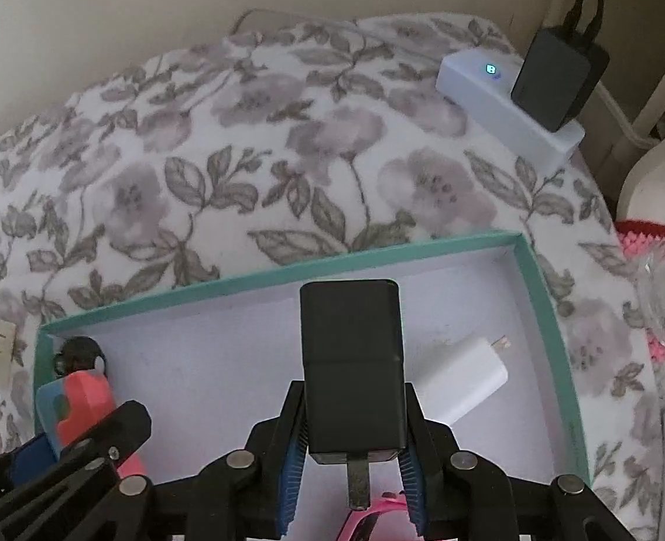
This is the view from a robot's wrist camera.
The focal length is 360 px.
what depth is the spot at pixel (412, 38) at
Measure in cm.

28.9 cm

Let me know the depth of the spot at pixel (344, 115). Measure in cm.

24.8 cm

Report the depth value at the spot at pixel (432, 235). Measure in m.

0.205 m

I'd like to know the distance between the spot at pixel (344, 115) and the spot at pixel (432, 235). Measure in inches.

4.5 in

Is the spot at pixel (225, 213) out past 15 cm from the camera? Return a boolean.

True

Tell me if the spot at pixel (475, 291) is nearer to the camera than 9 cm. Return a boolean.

False

